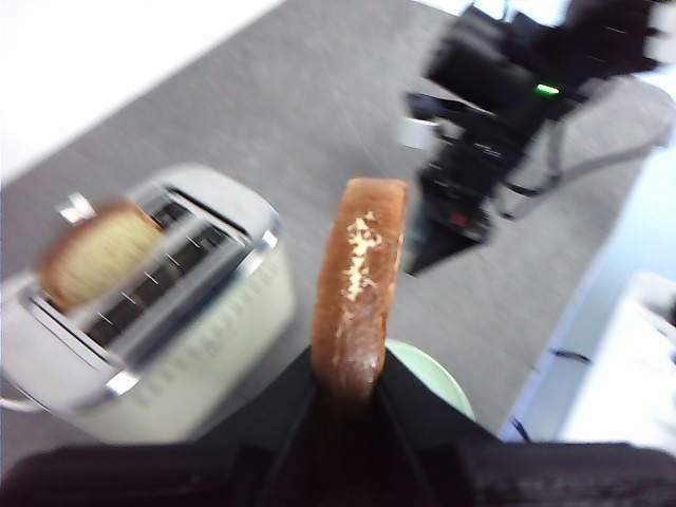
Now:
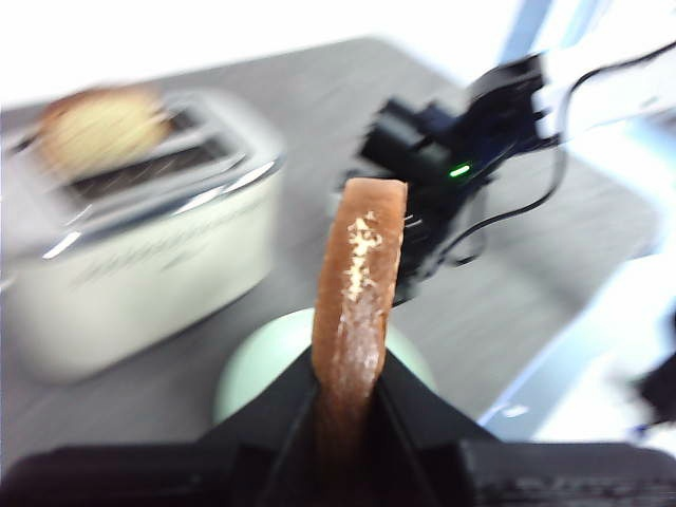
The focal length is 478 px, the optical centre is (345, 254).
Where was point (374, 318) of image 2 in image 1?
moved
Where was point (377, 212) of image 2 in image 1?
moved
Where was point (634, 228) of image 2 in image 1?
[638, 137]
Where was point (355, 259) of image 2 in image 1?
moved
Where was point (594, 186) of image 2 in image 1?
hidden
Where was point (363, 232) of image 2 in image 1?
moved
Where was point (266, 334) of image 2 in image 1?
hidden
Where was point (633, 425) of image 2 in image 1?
[669, 357]
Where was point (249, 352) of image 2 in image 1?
hidden
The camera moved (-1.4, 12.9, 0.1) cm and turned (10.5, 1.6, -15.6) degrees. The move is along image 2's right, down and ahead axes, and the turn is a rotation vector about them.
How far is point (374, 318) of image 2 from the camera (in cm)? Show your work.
Same point in image 1: it moved, so can't triangulate
Estimated depth ~ 9.7 cm
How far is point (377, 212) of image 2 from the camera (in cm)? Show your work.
Same point in image 1: it moved, so can't triangulate
Estimated depth ~ 10.4 cm
